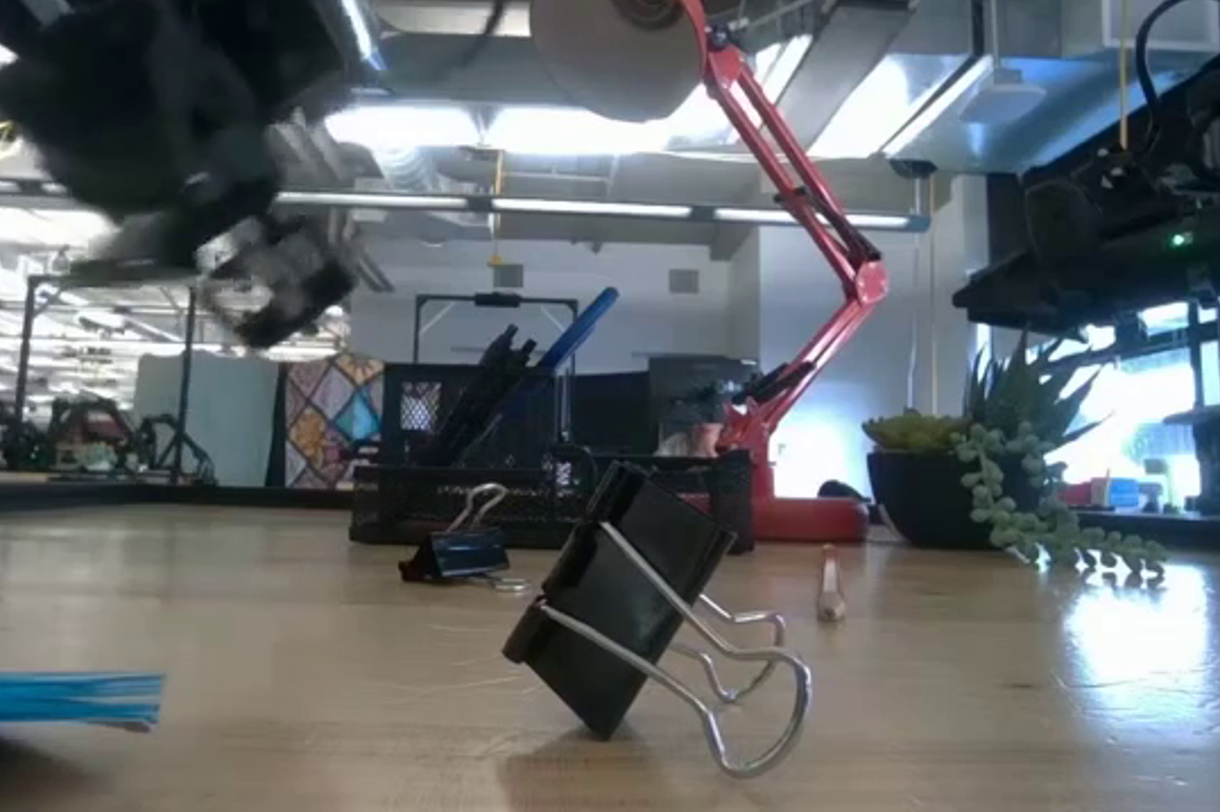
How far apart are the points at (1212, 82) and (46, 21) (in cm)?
60.4
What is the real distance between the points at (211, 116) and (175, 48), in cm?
4.5
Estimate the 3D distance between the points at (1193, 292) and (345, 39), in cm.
50.8
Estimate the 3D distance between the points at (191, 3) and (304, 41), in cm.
3.8
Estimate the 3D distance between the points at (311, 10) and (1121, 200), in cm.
50.0
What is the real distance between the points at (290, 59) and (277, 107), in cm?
1.9
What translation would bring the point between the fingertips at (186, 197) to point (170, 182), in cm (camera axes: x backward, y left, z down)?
0.2, 0.3, -0.4
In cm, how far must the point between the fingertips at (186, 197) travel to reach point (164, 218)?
1.5
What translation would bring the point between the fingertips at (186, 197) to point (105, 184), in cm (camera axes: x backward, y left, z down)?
-1.6, 3.1, -0.8
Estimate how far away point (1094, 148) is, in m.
0.49
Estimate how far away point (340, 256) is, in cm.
30.2
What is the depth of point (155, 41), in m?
0.22
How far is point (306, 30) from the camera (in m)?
0.27
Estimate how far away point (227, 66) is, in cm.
27.1
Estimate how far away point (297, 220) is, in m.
0.30
